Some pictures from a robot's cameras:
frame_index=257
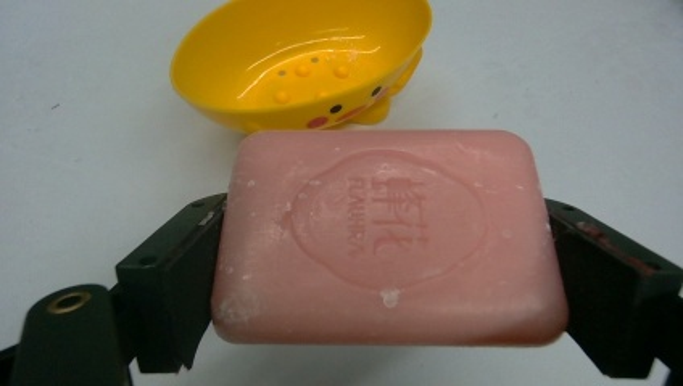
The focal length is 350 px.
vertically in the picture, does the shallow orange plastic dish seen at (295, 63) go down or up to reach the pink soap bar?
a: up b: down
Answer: b
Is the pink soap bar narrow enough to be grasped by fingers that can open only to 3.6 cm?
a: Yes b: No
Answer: b
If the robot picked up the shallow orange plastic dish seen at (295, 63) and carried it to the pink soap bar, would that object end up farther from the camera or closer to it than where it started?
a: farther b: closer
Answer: b
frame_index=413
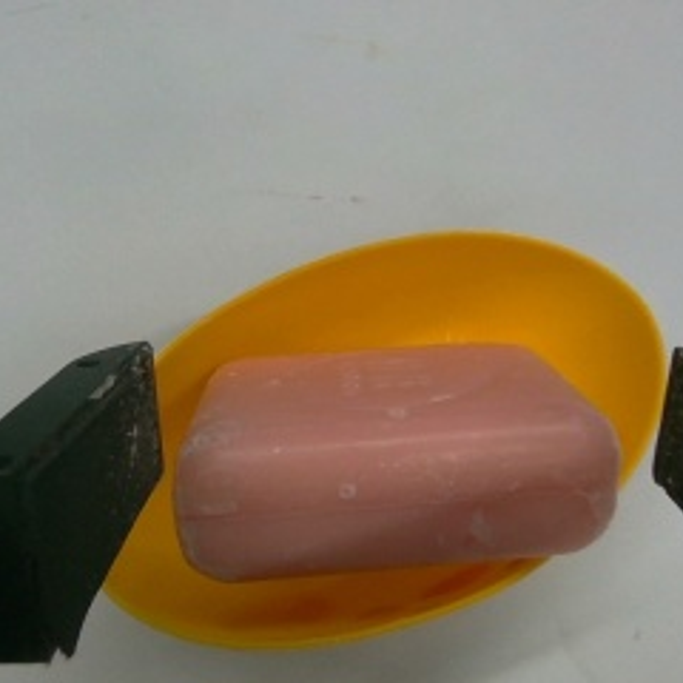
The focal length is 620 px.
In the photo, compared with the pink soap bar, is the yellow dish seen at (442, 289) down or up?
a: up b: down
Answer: a
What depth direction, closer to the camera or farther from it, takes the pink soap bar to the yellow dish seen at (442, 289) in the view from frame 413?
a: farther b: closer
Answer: a
